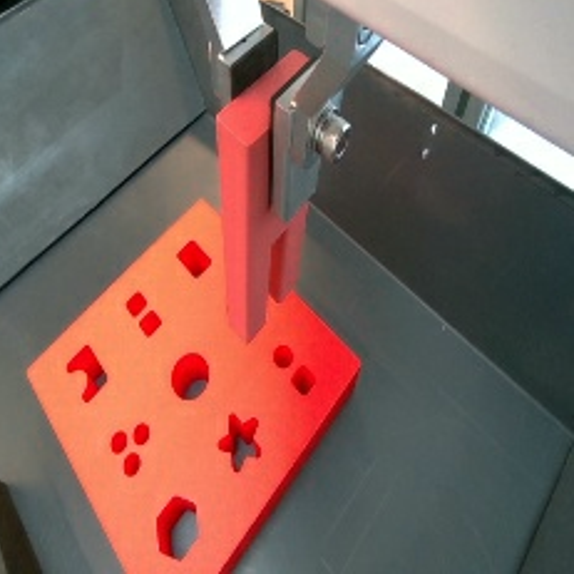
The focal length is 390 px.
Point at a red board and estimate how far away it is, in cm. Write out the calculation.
Location: (150, 393)
Edge pixels: (88, 308), (274, 497)
Size in the image = sqrt((274 - 88)^2 + (497 - 308)^2) = 265 px
True size ≈ 23.1 cm
Depth = focal length * true size / size in the image = 390 * 23.1 / 265 = 34.0 cm
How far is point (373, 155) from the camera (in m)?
0.41
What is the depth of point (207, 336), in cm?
37.5
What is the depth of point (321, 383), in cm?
34.6
